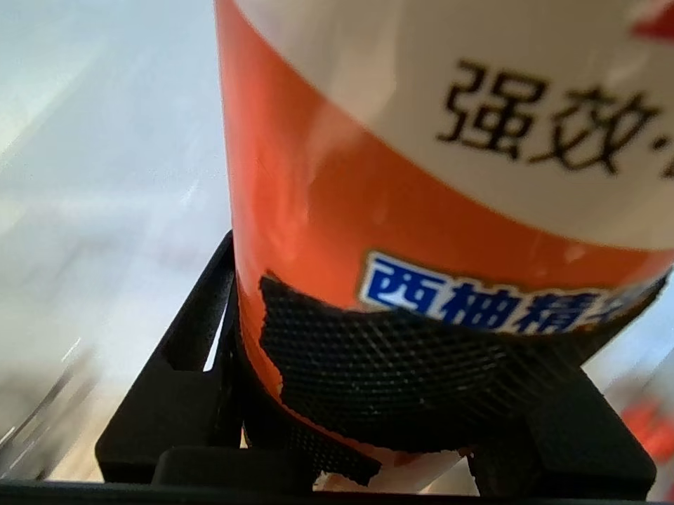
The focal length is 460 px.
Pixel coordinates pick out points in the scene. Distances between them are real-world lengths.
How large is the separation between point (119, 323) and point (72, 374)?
155 mm

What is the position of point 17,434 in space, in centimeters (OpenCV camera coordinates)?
(-45.5, 25.9, 60.9)

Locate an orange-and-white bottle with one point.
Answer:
[451, 174]

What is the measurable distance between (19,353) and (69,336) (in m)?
0.099

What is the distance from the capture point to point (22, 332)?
1.993 ft

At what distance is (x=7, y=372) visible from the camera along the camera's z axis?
0.663 m

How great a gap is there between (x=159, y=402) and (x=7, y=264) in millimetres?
588

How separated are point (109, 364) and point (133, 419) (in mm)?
672

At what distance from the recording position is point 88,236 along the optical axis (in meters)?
0.507

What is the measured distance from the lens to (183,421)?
77mm

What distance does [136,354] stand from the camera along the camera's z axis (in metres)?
0.642

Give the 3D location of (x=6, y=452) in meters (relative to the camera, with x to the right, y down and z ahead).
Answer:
(-0.456, 0.277, 0.589)

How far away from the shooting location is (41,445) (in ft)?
1.983

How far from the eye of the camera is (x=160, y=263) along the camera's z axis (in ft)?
1.768

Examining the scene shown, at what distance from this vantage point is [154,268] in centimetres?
54.3
